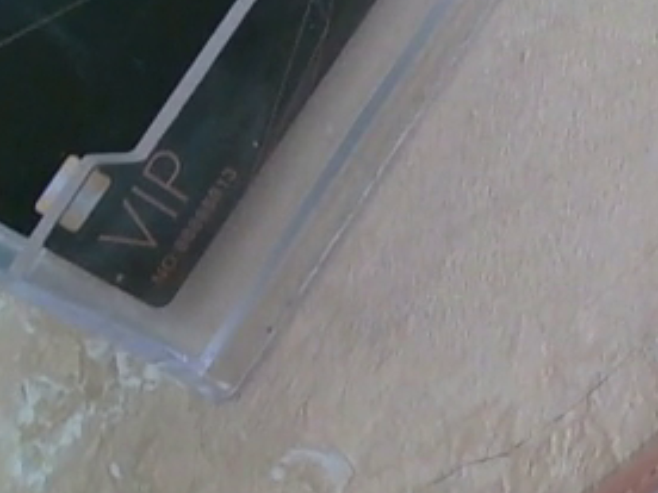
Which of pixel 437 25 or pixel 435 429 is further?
pixel 437 25

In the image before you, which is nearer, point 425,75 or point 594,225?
point 594,225

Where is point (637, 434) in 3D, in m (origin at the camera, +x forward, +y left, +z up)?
(0.146, -0.050, -0.030)

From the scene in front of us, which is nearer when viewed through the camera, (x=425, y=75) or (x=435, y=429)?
(x=435, y=429)

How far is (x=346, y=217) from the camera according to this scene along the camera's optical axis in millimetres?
176

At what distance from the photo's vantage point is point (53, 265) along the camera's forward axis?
0.16 meters

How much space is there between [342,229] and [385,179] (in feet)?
0.04

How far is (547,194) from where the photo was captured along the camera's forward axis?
0.536 feet

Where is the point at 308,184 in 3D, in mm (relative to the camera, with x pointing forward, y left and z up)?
(179, 4, 12)

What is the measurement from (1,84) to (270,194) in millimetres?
52

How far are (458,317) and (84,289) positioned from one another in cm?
6.6

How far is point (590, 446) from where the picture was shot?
0.485ft

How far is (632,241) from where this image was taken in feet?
0.51

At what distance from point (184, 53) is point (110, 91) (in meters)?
0.01

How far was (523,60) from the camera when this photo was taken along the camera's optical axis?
17.3 cm

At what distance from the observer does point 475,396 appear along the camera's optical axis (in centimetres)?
15.8

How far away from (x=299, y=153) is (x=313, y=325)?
0.109 ft

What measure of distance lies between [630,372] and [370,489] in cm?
4.9

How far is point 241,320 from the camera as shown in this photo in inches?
6.92

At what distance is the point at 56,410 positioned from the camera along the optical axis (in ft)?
0.62

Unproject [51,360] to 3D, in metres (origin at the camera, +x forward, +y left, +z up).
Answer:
(0.192, 0.055, -0.023)
